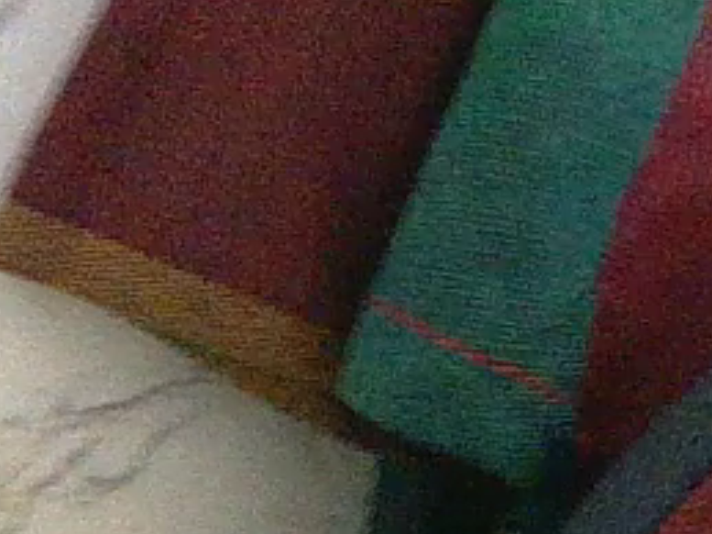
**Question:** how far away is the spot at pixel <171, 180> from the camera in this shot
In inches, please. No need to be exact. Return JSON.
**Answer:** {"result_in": 4}

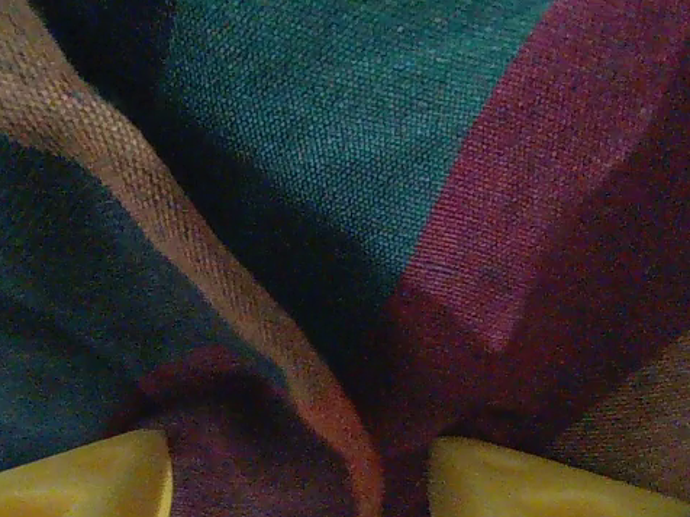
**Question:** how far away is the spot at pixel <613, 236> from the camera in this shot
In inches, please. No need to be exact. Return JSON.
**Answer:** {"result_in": 3}

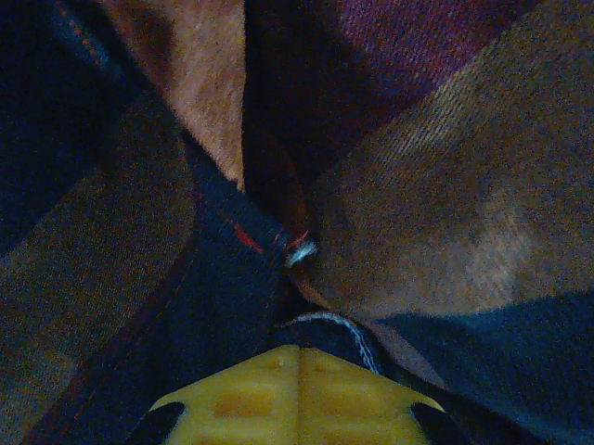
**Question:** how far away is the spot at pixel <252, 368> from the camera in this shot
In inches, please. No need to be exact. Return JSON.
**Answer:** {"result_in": 3}

